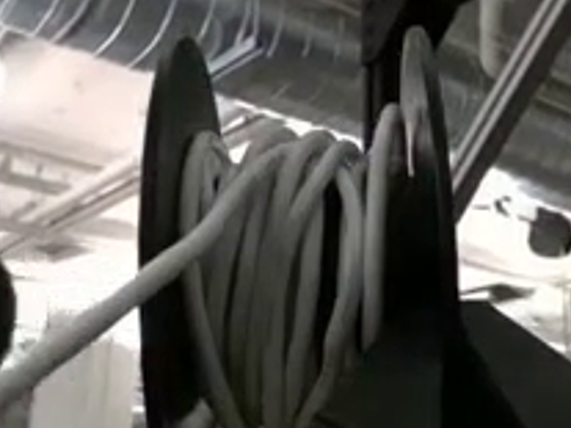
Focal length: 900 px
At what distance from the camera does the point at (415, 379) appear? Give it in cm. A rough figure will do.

8

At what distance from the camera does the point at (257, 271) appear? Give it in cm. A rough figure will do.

12

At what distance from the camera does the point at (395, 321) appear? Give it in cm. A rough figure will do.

10

